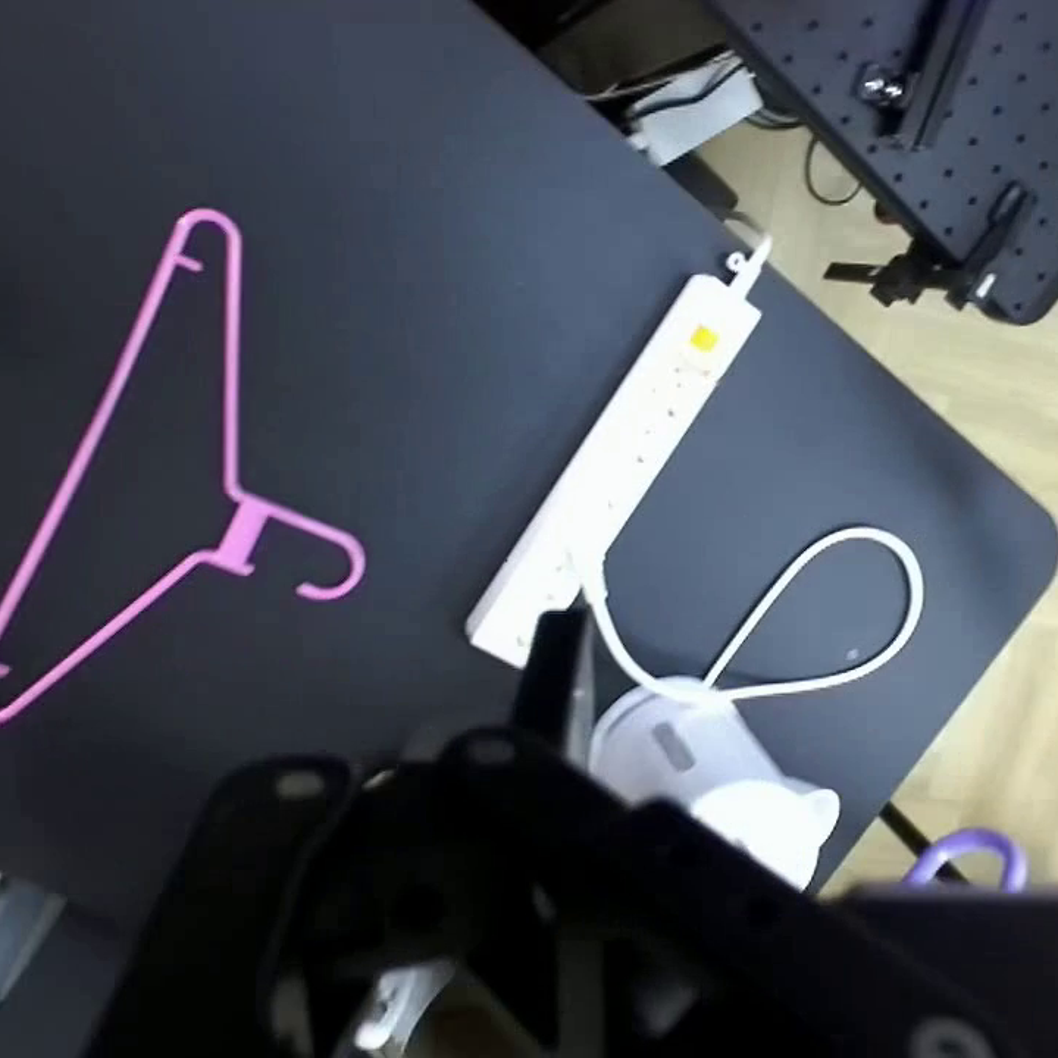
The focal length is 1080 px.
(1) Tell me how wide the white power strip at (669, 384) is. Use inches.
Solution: 2.3 inches
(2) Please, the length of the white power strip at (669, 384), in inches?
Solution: 14.5 inches
